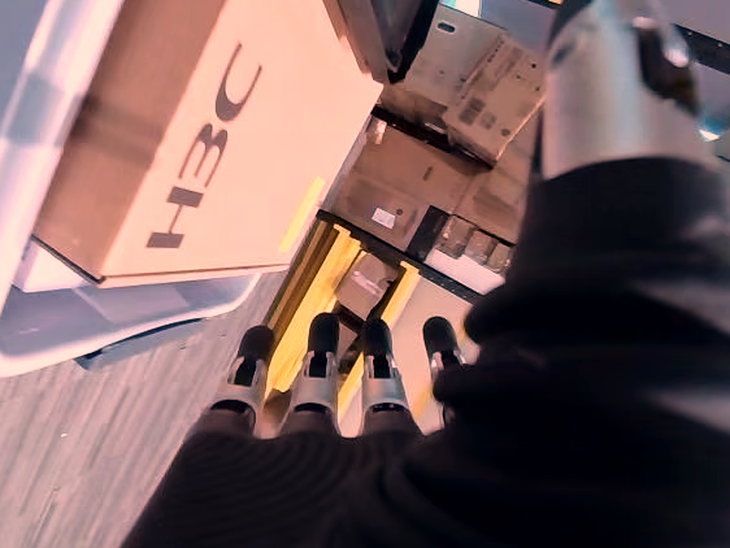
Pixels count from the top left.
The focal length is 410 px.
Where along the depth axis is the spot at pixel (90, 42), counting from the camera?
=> 9.2 in
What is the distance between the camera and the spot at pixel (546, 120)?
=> 4.0 in
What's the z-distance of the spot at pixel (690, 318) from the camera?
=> 2.5 in
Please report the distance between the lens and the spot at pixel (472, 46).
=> 49.8 in
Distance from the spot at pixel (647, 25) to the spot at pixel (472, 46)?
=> 53.9 in
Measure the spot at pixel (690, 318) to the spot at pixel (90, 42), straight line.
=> 12.1 in
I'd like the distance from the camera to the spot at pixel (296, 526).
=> 2.9 in
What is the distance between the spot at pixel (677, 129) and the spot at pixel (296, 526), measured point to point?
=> 4.2 in
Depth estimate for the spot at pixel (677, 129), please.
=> 3.3 in
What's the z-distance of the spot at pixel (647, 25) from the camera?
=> 3.9 in
